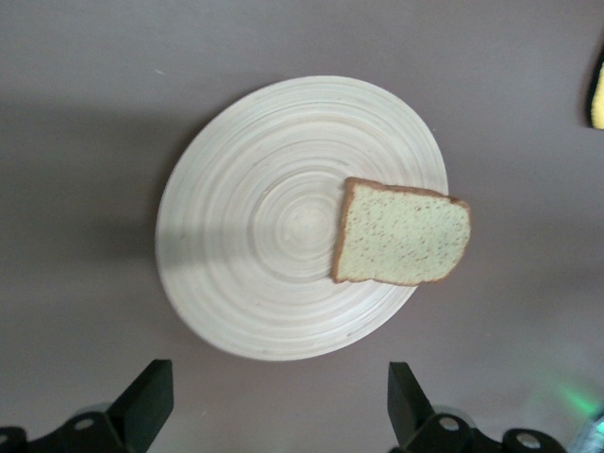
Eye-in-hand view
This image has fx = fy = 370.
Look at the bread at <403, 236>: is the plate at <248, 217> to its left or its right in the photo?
left
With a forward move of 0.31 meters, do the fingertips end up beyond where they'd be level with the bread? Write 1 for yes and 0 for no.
1
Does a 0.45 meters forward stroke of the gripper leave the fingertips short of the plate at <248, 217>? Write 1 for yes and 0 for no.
0
